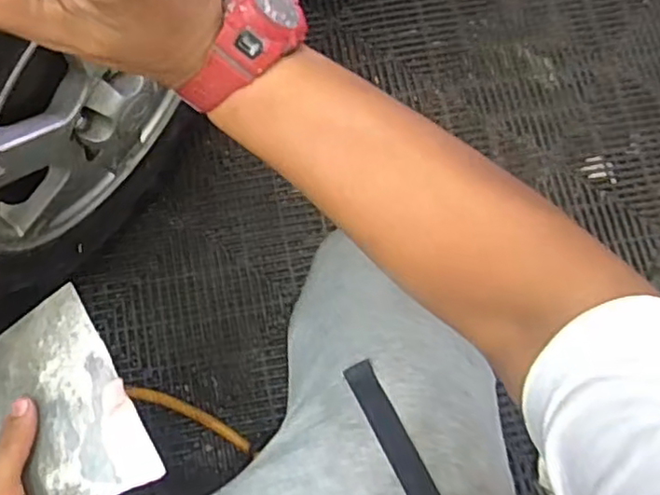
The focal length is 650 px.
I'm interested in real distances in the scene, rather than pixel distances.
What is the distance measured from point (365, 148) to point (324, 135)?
2.2 cm

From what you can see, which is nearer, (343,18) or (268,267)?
(268,267)

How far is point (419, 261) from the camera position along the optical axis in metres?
0.338

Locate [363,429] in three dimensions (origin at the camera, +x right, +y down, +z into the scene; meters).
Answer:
(0.026, 0.155, 0.586)

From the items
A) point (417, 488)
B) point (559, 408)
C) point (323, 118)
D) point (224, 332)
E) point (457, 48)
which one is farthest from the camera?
point (457, 48)

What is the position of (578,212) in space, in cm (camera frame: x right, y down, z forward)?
(37.9, -6.0, 104.7)

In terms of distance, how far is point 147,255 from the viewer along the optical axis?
916mm

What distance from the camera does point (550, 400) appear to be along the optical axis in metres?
0.307

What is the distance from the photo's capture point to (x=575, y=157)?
1.038 metres

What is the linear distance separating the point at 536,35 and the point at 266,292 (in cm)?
60.4

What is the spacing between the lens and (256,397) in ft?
2.968

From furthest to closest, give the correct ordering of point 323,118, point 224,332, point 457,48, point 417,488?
point 457,48
point 224,332
point 417,488
point 323,118

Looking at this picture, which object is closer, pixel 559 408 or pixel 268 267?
pixel 559 408

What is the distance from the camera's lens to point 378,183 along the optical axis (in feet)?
1.095

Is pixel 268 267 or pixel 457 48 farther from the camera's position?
pixel 457 48

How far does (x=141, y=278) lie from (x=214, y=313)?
117 millimetres

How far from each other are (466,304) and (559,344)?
4.8 centimetres

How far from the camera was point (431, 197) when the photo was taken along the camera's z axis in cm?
33.2

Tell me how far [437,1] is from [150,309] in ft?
2.201

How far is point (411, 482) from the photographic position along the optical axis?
57.3cm

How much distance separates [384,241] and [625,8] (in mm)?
966

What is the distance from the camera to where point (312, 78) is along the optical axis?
0.334 meters

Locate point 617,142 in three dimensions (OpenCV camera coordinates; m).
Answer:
(0.441, -0.168, 1.044)
